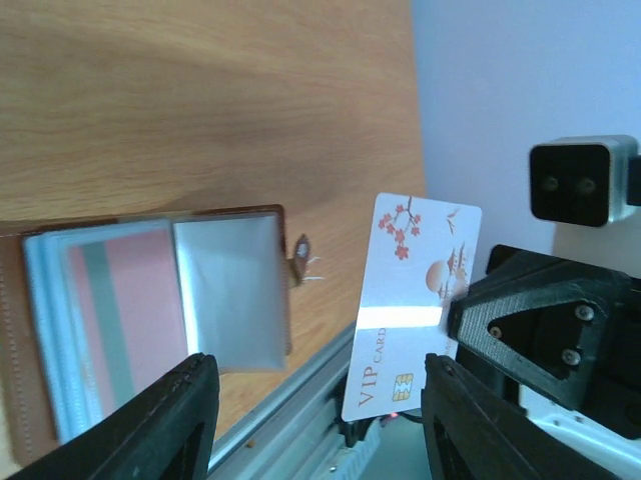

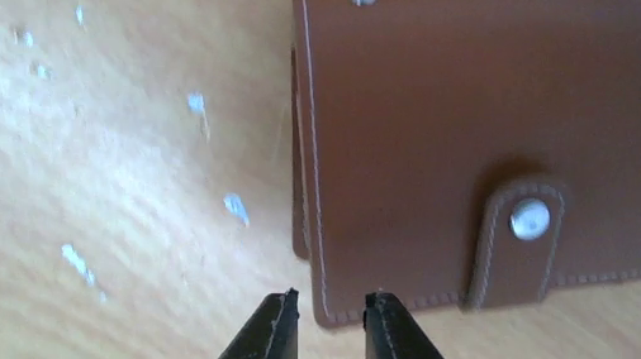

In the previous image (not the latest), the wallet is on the left.
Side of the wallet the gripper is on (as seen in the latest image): left
